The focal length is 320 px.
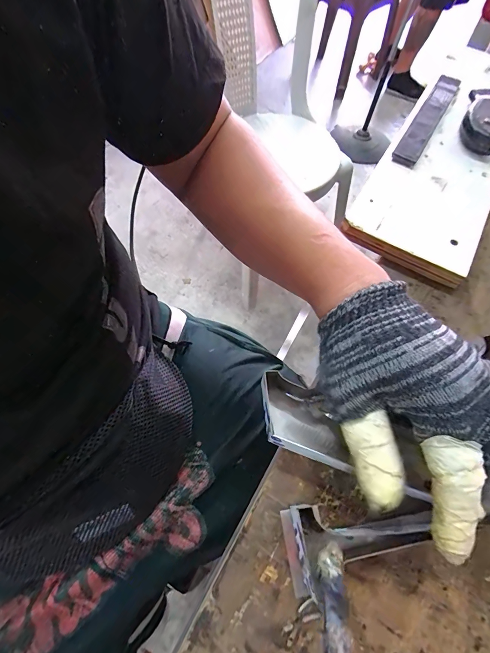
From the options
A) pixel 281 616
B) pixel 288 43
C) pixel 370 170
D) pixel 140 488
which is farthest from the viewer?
pixel 288 43

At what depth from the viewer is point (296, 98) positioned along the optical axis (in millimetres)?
1074

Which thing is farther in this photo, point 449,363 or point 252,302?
point 252,302

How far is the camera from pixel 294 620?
0.190 m

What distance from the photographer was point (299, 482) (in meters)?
0.226

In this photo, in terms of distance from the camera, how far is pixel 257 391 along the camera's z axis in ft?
1.326

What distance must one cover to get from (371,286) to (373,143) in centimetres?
178.3

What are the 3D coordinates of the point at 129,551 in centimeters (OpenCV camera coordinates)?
(-12.0, 23.4, 33.6)

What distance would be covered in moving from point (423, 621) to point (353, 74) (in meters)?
2.813

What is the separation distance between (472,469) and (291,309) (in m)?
1.086

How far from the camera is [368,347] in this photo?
0.190 meters

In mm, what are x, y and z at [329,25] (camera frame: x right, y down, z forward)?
(533, -1907, 2047)

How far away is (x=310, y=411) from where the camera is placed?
0.813ft

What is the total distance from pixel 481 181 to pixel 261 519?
1.353 ft

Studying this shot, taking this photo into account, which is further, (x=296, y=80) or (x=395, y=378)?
(x=296, y=80)

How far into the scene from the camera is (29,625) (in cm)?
31.6

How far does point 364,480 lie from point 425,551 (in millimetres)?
79

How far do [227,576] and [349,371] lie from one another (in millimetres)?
147

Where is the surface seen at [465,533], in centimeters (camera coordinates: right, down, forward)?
(11.4, 10.7, 16.7)

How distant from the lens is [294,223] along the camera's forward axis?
0.248m

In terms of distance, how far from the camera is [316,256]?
236 mm

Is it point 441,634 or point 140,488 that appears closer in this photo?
point 441,634

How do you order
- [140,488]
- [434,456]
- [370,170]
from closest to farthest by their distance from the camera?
[434,456] → [140,488] → [370,170]
